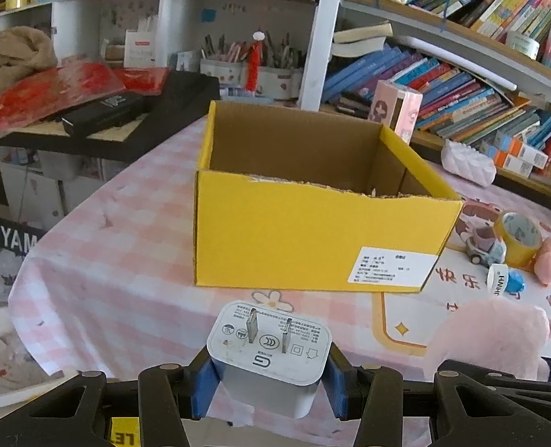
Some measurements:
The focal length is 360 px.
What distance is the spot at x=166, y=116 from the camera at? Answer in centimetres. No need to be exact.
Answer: 63 centimetres.
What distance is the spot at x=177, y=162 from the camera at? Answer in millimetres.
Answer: 524 millimetres.
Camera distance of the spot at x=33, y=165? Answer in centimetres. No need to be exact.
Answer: 104 centimetres.
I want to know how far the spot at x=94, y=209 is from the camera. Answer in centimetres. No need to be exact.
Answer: 39 centimetres.
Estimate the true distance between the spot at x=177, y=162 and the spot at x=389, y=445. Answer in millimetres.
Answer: 516 millimetres.
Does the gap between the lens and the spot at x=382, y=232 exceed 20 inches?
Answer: No.
